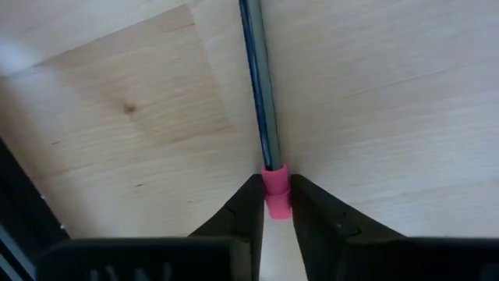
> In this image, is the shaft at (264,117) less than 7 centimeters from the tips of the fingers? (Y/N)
Y
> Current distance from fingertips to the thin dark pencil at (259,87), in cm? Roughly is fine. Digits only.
5
